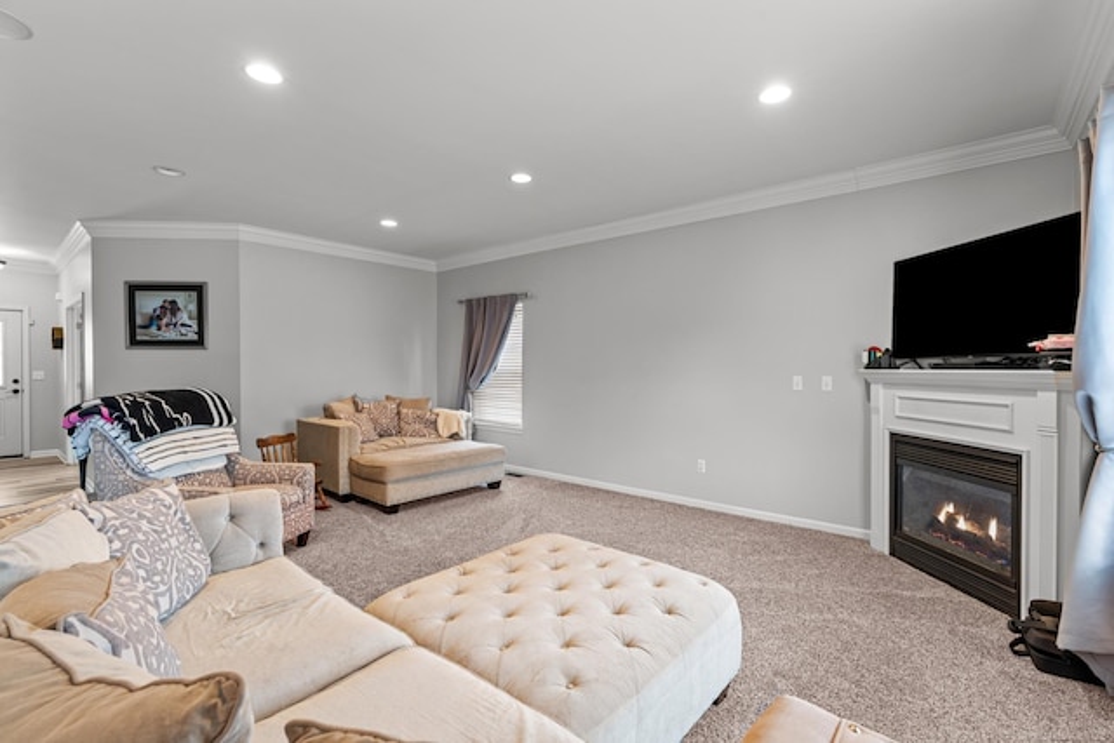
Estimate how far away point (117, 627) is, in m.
1.123
